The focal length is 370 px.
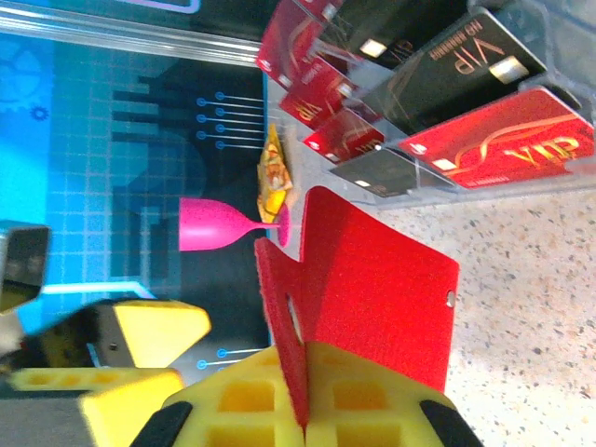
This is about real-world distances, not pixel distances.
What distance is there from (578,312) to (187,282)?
0.664 metres

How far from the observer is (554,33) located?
0.393 ft

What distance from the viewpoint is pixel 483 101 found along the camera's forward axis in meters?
0.153

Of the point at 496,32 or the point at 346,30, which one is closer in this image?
the point at 496,32

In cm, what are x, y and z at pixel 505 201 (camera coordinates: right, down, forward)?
(10.9, -1.4, 19.2)

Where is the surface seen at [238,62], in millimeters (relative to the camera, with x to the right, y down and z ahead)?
(-133, -363, 800)

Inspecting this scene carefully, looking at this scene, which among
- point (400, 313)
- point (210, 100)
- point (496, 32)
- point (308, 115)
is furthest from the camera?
point (210, 100)

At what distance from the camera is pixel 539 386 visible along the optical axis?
17.1cm

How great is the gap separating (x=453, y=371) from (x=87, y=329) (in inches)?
9.35

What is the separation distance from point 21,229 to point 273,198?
1.433 ft

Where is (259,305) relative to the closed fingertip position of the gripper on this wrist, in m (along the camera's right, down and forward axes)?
(-0.085, 0.129, 0.667)

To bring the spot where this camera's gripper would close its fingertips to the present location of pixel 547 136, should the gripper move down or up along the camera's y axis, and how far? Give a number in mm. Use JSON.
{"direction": "up", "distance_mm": 69}

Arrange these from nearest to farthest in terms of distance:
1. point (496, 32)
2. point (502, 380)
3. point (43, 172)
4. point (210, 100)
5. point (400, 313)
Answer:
point (496, 32)
point (400, 313)
point (502, 380)
point (43, 172)
point (210, 100)

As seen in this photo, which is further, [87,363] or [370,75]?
[87,363]

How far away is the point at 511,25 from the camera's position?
12.3 centimetres

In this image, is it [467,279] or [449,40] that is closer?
[449,40]

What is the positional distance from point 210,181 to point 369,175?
0.551 meters

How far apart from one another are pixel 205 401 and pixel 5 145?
2.640ft

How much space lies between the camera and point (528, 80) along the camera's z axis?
131mm

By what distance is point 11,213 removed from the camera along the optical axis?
0.643 m

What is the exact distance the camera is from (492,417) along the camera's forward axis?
7.76 inches

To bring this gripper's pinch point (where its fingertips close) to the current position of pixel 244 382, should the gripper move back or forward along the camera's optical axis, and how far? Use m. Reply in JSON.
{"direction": "back", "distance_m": 0.022}

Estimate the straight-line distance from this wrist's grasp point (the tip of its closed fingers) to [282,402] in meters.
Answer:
0.030

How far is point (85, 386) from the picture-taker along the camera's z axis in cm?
13.7

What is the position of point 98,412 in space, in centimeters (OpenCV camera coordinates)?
(-7.2, 6.6, 12.9)

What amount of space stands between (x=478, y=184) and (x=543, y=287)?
0.204 ft

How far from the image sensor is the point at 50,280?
2.130 feet
